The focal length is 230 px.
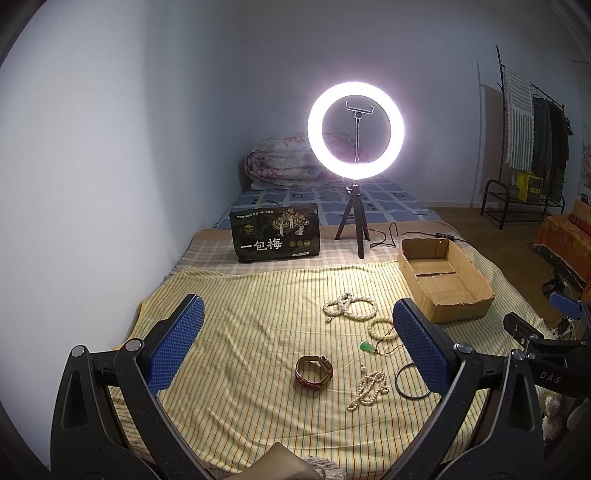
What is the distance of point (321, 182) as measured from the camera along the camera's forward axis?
53.30 inches

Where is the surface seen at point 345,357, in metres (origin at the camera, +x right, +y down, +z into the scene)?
(0.084, 0.208, 0.336)

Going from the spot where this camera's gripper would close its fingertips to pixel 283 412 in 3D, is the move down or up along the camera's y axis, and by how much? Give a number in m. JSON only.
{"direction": "down", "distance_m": 0.222}

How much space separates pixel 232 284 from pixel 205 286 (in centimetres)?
6.7

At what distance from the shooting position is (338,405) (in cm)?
25.5

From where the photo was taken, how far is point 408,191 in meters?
1.88

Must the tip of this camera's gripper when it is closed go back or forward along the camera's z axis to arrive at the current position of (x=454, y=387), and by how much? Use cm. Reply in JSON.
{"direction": "back", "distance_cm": 8.7}

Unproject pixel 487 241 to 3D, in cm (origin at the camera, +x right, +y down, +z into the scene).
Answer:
(144.8, 6.6, 126.8)

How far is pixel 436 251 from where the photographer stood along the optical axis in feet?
1.82

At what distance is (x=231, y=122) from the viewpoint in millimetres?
1156

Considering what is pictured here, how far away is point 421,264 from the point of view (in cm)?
54.1

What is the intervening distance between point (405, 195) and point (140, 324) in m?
1.34

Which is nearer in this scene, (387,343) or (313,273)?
(387,343)

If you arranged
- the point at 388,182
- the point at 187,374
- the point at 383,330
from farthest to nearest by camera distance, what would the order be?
1. the point at 388,182
2. the point at 383,330
3. the point at 187,374

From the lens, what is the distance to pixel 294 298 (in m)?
0.48

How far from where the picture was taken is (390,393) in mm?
258

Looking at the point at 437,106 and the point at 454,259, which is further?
the point at 437,106

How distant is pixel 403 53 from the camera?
1.31 meters

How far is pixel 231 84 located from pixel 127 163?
99.7 centimetres

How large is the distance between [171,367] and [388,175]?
2.02m

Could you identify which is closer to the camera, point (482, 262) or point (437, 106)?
point (482, 262)

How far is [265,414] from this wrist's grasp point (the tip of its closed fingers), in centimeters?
25.7

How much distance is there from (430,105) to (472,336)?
1958 mm

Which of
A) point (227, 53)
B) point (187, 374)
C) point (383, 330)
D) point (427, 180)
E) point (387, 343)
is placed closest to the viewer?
point (187, 374)

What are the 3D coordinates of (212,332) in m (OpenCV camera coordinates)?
(-0.162, 0.193, 0.389)

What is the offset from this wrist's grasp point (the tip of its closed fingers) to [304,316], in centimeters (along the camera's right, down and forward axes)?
(1.7, 13.1, 30.1)

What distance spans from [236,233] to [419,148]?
1817mm
